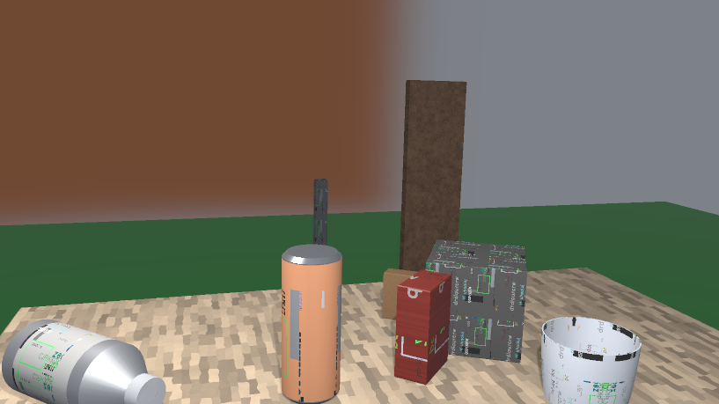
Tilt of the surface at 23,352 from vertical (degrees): 36
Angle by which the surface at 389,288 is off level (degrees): 90
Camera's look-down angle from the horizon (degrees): 11
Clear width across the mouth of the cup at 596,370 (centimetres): 8.3
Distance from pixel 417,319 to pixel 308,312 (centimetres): 11.2
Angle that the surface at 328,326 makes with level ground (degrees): 90
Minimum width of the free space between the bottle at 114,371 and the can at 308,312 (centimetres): 10.0
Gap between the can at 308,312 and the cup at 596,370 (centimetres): 18.4
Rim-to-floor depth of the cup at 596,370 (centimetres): 5.6
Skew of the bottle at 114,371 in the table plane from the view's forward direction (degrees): 61
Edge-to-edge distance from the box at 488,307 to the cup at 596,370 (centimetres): 3.6
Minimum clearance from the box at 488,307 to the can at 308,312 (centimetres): 11.6
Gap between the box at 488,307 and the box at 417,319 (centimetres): 0.8
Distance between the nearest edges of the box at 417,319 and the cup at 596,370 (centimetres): 9.3
